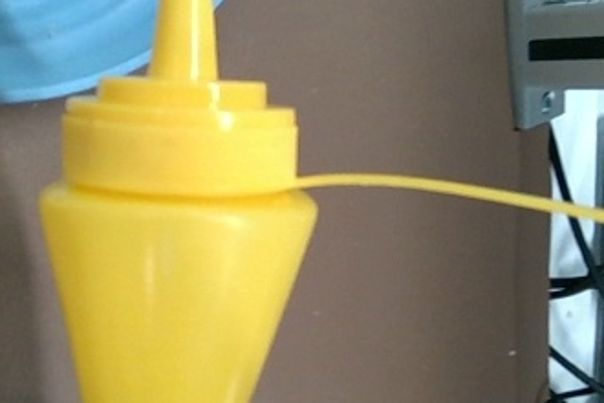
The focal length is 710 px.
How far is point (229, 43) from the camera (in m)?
0.244
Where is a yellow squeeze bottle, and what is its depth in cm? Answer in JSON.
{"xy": [176, 220], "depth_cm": 9.5}
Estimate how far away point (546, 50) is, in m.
0.337
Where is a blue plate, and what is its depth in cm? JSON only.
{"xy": [52, 13], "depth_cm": 19.2}
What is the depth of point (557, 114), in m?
0.376
